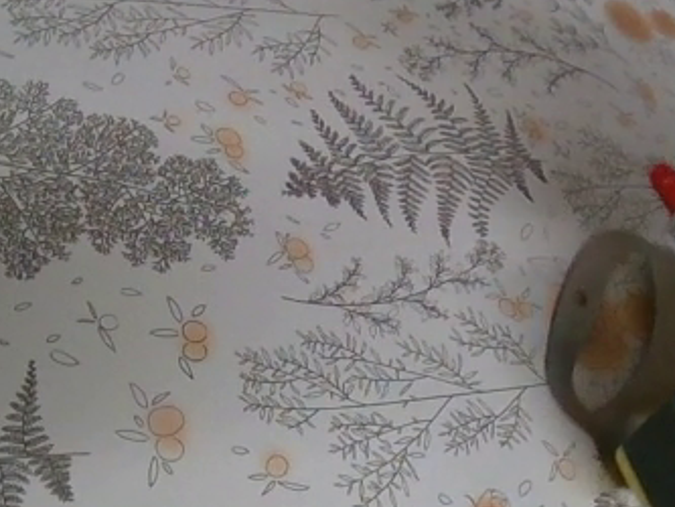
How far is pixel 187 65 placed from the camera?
0.364 metres

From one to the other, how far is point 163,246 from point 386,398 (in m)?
0.107

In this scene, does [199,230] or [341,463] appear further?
[199,230]

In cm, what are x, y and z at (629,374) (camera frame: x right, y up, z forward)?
(14.2, -5.9, 37.9)

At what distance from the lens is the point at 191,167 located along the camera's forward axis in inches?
13.24

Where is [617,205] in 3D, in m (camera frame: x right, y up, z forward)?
(0.157, 0.027, 0.442)

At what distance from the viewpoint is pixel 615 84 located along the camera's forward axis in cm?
50.1

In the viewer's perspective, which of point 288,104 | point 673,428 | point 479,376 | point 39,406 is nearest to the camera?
point 39,406

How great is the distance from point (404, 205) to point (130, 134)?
12.8cm

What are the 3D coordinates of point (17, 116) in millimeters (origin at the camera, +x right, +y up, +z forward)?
(-127, 54, 314)

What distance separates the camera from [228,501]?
10.67 inches

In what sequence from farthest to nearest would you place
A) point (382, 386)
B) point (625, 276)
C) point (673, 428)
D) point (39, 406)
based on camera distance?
1. point (625, 276)
2. point (382, 386)
3. point (673, 428)
4. point (39, 406)

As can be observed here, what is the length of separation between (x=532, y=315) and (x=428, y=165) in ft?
0.295

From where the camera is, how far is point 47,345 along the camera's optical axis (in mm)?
273

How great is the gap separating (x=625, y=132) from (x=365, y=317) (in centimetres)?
24.1

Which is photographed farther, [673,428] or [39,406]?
[673,428]

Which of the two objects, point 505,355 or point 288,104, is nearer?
point 505,355

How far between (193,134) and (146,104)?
24 mm

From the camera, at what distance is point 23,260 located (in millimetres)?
285

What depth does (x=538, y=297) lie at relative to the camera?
380 mm

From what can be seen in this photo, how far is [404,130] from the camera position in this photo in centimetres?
40.1

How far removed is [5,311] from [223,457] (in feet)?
0.300

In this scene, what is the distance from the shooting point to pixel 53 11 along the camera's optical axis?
34.8 cm
